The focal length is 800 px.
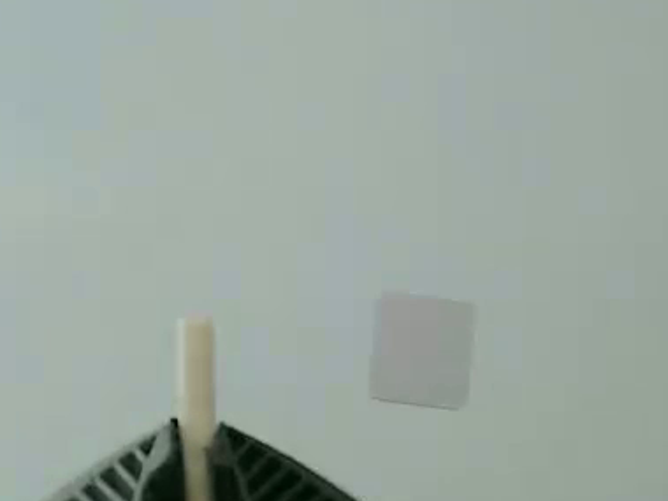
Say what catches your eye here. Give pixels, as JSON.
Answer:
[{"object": "held chopstick", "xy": [196, 378]}]

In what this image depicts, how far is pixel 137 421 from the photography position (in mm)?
363

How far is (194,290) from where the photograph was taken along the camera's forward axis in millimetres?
373

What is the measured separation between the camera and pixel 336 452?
15.95 inches

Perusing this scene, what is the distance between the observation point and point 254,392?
387 millimetres
